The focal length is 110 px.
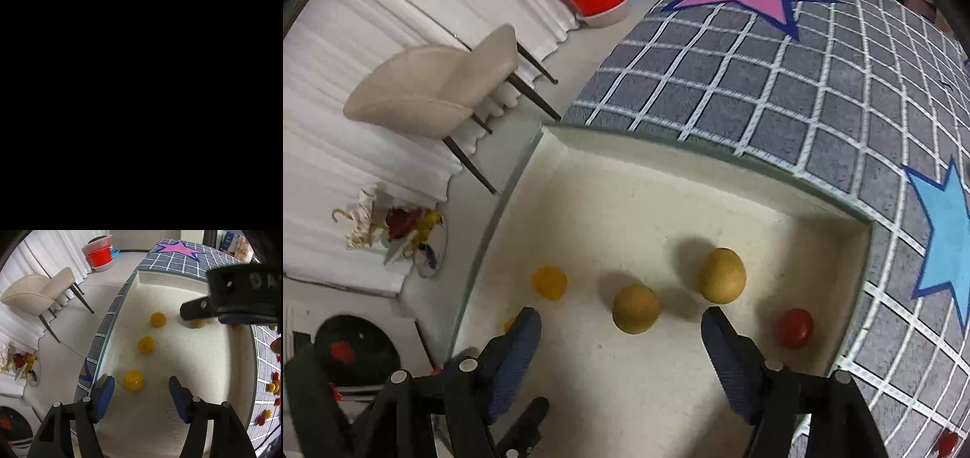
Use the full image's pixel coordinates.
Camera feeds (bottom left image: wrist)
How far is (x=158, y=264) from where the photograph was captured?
215 mm

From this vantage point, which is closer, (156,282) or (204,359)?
(204,359)

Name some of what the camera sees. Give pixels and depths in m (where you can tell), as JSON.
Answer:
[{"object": "beige chair", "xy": [40, 294]}, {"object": "tan fruit", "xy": [198, 323], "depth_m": 0.132}, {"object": "yellow-orange fruit", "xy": [133, 383], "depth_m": 0.111}, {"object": "cream tray", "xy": [201, 388], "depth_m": 0.118}]

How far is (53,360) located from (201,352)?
1154mm

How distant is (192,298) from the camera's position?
0.546ft

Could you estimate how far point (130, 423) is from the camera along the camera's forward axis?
11.3 cm

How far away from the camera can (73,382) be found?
709 millimetres

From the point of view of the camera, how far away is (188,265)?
0.686 feet

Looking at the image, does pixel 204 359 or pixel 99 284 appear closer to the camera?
pixel 204 359

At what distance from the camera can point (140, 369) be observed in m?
0.135

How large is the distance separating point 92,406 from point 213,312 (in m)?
0.116

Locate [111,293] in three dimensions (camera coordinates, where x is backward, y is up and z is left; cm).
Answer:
(-94.7, 55.7, 29.7)

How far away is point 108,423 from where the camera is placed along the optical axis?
0.115 metres

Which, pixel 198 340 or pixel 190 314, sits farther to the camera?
pixel 198 340

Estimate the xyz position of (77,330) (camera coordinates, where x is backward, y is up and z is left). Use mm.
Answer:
(-854, 174, 586)

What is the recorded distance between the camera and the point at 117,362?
0.457 feet

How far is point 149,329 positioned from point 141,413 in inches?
4.47

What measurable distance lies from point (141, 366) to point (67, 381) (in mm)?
876
